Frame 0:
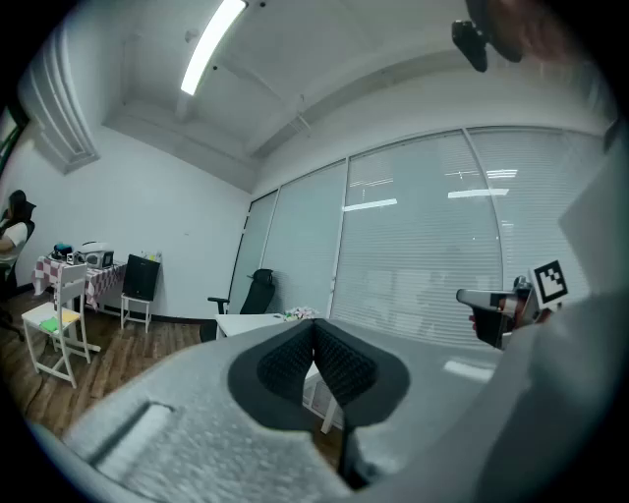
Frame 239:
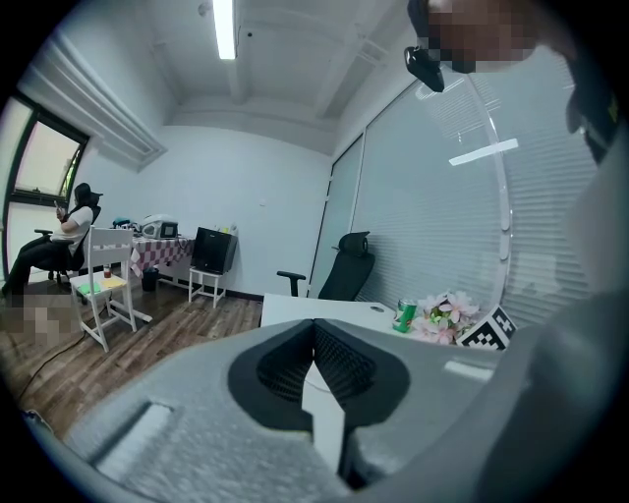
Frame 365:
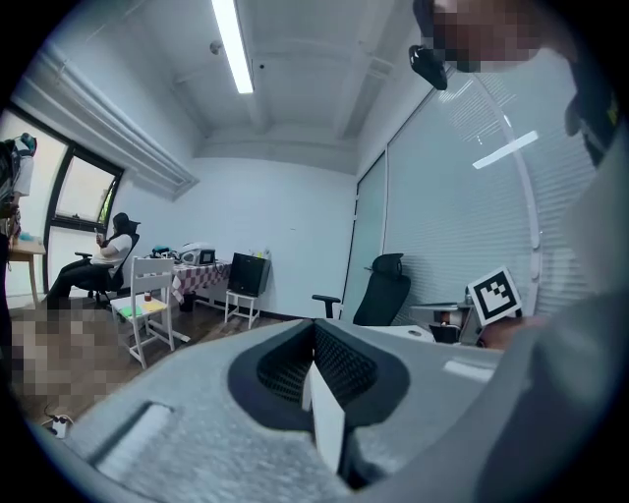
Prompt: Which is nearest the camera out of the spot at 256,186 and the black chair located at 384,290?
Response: black chair located at 384,290

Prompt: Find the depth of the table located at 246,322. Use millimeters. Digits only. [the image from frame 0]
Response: 933

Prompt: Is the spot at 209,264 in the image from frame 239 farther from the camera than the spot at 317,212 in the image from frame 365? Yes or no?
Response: no

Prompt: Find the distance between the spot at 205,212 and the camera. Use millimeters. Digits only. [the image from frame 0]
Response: 2133

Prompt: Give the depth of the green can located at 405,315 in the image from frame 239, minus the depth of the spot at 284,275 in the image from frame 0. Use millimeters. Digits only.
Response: -1113

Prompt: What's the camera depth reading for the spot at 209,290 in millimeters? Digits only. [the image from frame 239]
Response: 1915

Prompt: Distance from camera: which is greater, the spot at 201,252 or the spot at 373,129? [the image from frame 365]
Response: spot at 373,129

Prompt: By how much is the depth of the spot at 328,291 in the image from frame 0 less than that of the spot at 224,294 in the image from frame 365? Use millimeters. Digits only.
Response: 910

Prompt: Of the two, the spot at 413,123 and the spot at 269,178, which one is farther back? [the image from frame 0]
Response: spot at 269,178

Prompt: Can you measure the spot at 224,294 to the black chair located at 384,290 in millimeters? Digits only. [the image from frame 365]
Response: 2219

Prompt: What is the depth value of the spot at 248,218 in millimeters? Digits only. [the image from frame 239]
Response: 2019

